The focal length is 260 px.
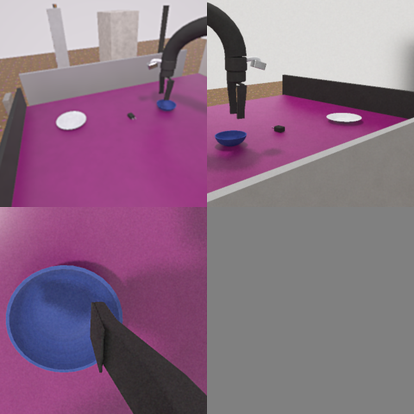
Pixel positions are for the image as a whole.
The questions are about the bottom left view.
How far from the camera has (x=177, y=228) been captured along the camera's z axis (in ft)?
0.792

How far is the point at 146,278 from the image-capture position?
0.835 ft

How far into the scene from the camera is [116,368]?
0.407 ft

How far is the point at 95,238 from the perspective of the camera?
0.763ft

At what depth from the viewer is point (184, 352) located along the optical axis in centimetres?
29.2

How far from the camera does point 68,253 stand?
0.233 meters

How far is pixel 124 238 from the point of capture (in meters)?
0.237

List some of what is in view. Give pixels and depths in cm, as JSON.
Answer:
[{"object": "bowl", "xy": [57, 317], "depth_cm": 25.1}]
